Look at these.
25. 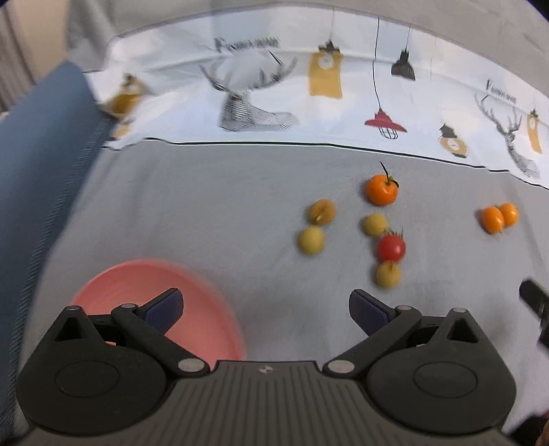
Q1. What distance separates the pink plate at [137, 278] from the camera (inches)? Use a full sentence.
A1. The camera is separated from the pink plate at [137, 278] by 9.1 inches.

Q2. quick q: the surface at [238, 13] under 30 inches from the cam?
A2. Yes

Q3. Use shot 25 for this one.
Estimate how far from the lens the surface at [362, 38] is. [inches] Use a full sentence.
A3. Relative to the camera, the surface at [362, 38] sits at a depth of 13.6 inches.

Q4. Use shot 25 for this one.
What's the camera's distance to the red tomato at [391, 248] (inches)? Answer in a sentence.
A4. The distance from the camera to the red tomato at [391, 248] comes out to 9.6 inches.

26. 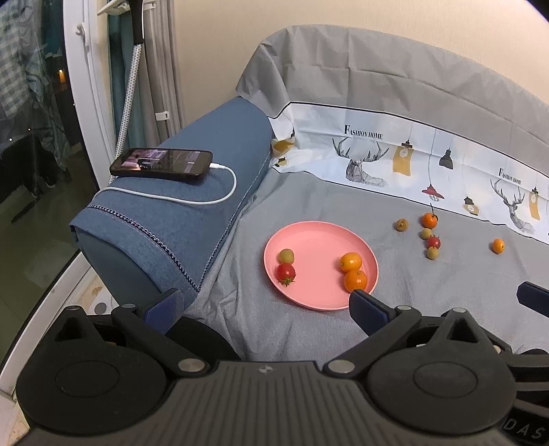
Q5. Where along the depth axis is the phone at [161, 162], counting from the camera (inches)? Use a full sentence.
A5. The phone at [161, 162] has a depth from the camera of 14.1 inches.

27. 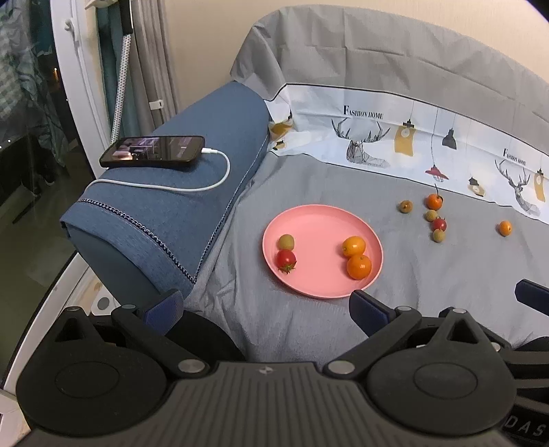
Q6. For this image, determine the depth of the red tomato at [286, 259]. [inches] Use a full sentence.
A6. The camera depth at the red tomato at [286, 259] is 15.0 inches.

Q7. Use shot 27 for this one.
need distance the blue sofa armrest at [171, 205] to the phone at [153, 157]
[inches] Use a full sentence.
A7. Between the blue sofa armrest at [171, 205] and the phone at [153, 157], the distance is 3.5 inches.

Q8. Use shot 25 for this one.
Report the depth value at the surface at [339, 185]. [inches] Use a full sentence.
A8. The distance from the camera to the surface at [339, 185] is 12.3 inches.

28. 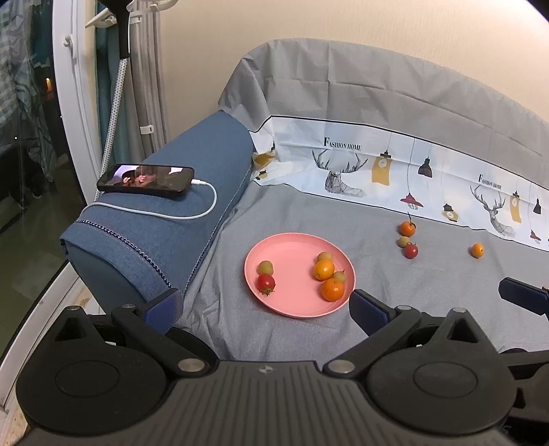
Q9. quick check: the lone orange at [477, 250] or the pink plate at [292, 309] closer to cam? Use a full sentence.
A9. Of the lone orange at [477, 250] and the pink plate at [292, 309], the camera is closer to the pink plate.

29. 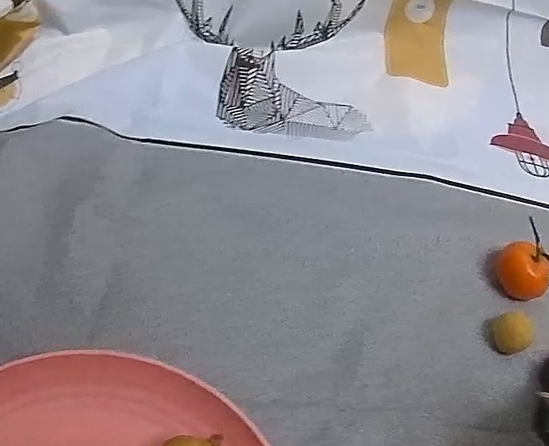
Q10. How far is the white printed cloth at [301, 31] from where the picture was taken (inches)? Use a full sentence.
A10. Measured from the camera, the white printed cloth at [301, 31] is 20.7 inches away.

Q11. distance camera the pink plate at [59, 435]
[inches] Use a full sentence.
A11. The camera is separated from the pink plate at [59, 435] by 10.5 inches.

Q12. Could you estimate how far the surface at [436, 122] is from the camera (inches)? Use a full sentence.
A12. The camera sees the surface at [436, 122] at a depth of 19.8 inches.

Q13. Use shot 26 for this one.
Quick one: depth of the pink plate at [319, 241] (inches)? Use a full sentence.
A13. Seen from the camera, the pink plate at [319, 241] lies at a depth of 18.8 inches.

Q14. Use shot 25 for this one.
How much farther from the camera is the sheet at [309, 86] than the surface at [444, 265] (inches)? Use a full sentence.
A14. Along the optical axis, the sheet at [309, 86] lies beyond the surface at [444, 265] by 6.2 inches.

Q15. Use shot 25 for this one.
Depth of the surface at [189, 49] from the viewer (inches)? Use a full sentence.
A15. The image puts the surface at [189, 49] at a depth of 14.4 inches.

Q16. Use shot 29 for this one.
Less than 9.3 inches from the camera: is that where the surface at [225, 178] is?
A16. No

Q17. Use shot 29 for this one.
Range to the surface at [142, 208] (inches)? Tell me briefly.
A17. The surface at [142, 208] is at a depth of 15.5 inches.

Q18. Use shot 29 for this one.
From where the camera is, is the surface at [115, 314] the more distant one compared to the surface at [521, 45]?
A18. No

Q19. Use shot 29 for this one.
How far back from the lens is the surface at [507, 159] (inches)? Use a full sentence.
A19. The surface at [507, 159] lies at roughly 19.2 inches from the camera.

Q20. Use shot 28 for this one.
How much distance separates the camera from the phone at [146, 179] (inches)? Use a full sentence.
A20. The phone at [146, 179] lies at roughly 14.6 inches from the camera.

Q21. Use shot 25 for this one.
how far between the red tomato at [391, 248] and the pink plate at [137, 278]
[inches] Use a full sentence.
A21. Between the red tomato at [391, 248] and the pink plate at [137, 278], the distance is 10.3 inches.

